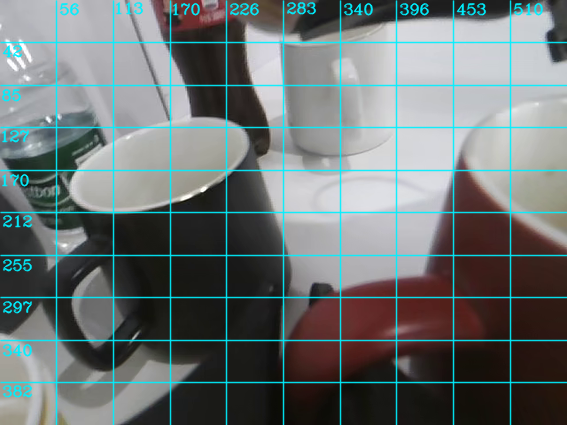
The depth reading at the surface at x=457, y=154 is 31.2 cm.
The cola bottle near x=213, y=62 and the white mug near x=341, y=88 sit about 9.2 cm from each other.
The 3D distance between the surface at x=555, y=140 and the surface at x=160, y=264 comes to 14.0 cm.
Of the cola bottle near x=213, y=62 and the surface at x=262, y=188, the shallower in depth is the surface at x=262, y=188.
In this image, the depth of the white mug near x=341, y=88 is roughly 29.3 cm.
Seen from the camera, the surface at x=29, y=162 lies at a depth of 24.6 cm.
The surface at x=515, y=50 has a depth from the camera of 45.3 cm.
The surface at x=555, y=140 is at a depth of 10.2 cm.
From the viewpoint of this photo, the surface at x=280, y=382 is 8.1 cm away.
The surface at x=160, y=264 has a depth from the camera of 17.5 cm.
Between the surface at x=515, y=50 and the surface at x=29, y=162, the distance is 45.3 cm.
